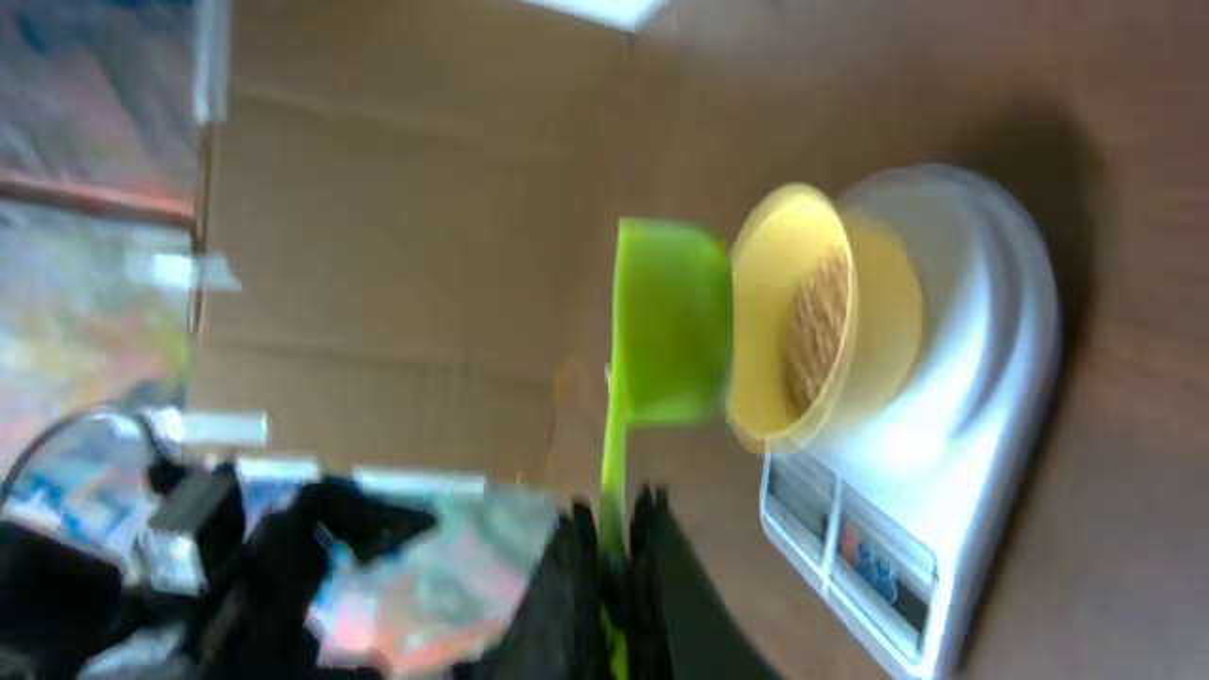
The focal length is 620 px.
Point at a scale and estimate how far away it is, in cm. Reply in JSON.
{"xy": [888, 501], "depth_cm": 28.4}
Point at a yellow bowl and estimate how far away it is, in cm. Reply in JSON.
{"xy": [796, 229], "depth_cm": 31.3}
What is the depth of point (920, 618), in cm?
26.2
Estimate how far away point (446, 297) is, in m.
1.036
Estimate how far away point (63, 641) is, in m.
0.302
